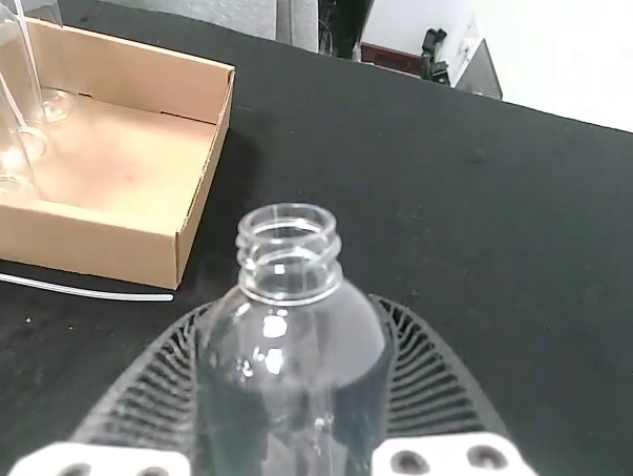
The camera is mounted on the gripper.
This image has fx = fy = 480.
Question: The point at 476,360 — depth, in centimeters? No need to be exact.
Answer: 27 centimeters

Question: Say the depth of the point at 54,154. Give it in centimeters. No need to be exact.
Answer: 31 centimeters

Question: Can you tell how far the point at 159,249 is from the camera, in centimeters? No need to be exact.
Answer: 24 centimeters

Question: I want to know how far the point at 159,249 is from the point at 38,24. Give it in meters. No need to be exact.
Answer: 0.16 meters

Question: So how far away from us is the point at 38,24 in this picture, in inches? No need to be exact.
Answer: 11 inches

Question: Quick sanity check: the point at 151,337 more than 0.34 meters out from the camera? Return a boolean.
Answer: false

